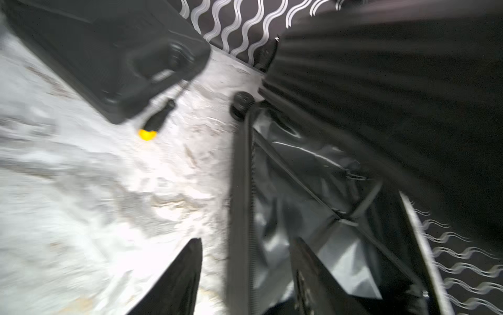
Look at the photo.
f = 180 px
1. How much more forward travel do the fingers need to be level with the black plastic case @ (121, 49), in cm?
23.9 centimeters
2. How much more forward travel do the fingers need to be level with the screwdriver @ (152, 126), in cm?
21.4 centimeters
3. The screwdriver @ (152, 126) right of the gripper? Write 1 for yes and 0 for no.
0
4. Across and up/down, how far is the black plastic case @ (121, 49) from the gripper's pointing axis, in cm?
left: 19.2 centimeters, up: 9.7 centimeters
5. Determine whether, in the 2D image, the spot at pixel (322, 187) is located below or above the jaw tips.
above
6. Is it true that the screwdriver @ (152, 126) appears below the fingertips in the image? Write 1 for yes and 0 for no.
0
